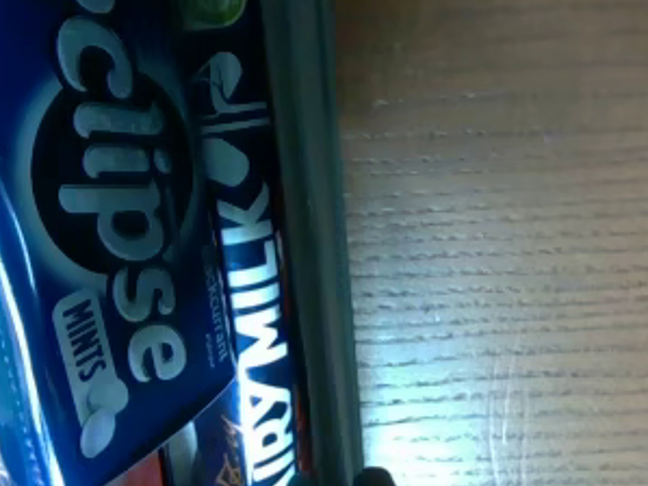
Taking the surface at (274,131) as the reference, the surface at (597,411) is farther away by 5.0 centimeters.
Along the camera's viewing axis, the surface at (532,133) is 14.0 centimeters out.
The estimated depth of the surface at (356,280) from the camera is 15.1 centimeters.
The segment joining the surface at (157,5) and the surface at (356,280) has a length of 7.4 centimeters.
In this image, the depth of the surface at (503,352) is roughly 15.6 centimeters.
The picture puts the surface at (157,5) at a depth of 9.6 centimeters.
